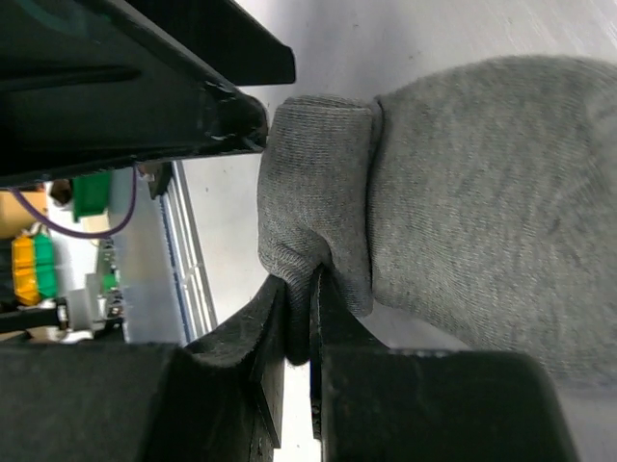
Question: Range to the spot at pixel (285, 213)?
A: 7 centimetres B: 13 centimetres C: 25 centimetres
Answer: B

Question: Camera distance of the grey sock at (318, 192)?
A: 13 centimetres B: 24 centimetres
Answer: A

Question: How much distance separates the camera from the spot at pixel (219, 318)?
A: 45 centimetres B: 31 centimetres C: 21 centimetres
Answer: B

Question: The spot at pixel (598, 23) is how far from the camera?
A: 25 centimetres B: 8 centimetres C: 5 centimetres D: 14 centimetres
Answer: B

